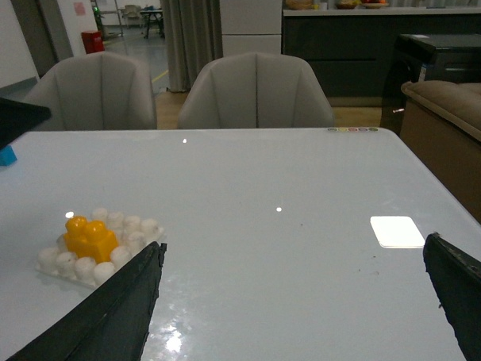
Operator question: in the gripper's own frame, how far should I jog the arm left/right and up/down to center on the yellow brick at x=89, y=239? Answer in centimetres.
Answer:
23.0 centimetres left, 21.6 centimetres down
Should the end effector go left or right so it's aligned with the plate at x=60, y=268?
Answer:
left
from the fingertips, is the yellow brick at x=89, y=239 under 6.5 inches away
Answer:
no
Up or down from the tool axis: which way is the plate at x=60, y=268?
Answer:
down
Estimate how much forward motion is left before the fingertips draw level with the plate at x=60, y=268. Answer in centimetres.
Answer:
roughly 22.2 centimetres
